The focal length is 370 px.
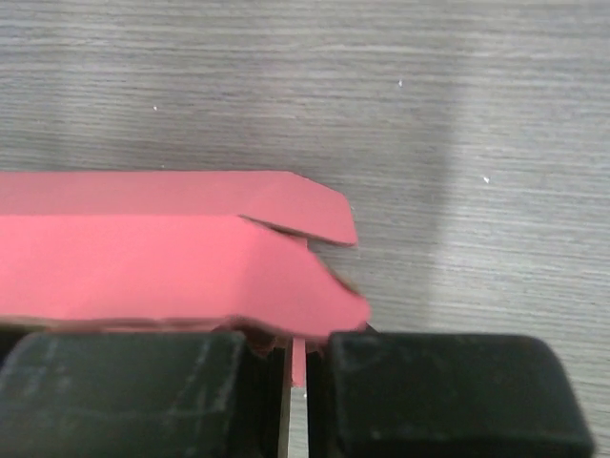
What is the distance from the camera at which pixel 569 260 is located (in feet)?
0.50

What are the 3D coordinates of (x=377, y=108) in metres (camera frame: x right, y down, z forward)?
(0.030, -0.050, 0.154)

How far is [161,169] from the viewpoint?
0.17 metres

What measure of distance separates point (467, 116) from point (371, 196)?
0.05 meters

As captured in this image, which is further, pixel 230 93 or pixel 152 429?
pixel 230 93

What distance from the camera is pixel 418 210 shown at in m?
0.16

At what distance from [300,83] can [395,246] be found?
80 mm

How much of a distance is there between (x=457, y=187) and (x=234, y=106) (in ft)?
0.33

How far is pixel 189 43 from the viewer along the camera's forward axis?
16.0 cm

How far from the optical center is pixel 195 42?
160 millimetres

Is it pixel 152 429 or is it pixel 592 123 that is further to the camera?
pixel 592 123

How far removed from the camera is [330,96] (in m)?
0.16

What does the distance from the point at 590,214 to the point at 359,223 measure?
0.305ft

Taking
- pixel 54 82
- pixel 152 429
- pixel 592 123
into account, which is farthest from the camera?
pixel 54 82

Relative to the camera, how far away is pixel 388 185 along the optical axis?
0.515 feet

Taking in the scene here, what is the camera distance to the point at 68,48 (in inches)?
6.53

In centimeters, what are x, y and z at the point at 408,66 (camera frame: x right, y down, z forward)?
(4.2, -6.6, 15.2)
